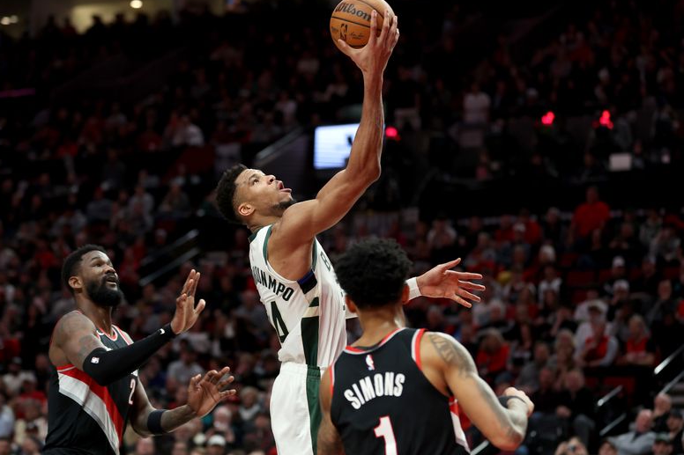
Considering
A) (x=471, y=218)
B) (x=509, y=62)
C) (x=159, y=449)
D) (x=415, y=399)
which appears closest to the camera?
(x=415, y=399)

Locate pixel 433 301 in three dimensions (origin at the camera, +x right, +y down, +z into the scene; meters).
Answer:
(1.37, 1.11, 15.25)

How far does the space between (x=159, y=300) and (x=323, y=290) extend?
509 inches

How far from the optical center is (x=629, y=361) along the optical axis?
12.4 metres

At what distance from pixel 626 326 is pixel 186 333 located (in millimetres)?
7003

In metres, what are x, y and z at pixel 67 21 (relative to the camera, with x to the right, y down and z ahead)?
(-8.15, -6.12, 30.12)

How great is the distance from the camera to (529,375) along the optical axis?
12294 millimetres

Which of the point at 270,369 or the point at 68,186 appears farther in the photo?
the point at 68,186

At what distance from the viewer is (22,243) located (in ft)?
67.5

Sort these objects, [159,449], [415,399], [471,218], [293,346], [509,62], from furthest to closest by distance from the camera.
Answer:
[509,62]
[471,218]
[159,449]
[293,346]
[415,399]

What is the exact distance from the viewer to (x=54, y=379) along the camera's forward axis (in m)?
5.74

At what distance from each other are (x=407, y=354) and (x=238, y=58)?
877 inches

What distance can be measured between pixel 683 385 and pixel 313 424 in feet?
28.9

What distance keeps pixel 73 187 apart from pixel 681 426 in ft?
49.6

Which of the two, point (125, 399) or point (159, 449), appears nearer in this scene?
point (125, 399)

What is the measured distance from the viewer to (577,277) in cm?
1441

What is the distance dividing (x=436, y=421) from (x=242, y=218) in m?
2.22

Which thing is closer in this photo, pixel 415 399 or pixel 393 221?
pixel 415 399

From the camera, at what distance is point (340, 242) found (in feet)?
56.4

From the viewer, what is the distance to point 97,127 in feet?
79.6

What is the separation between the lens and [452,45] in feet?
71.7

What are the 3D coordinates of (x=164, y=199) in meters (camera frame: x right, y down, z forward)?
(-3.60, -0.57, 20.56)

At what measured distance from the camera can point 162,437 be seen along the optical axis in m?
13.5
